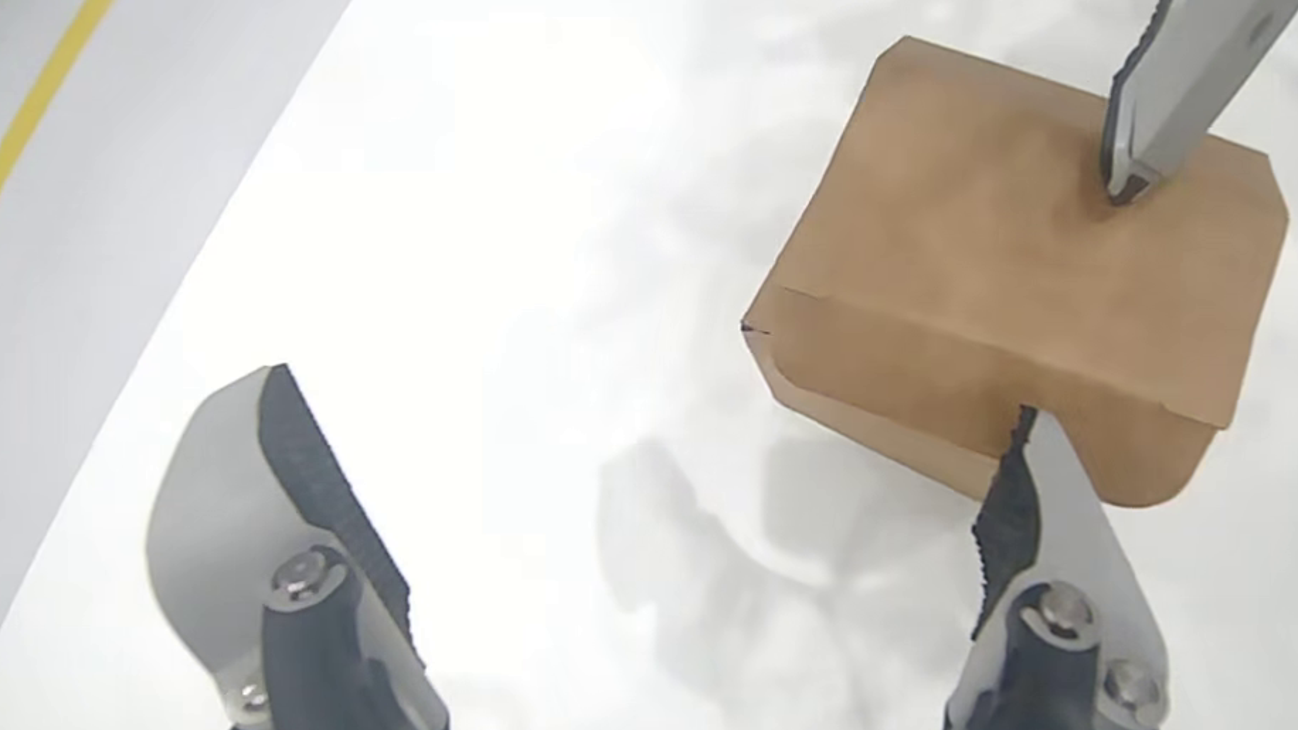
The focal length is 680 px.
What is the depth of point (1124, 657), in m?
0.076
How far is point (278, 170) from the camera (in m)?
0.297
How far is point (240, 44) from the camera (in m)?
1.215
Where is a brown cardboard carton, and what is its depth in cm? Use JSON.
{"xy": [957, 275], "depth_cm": 12.5}
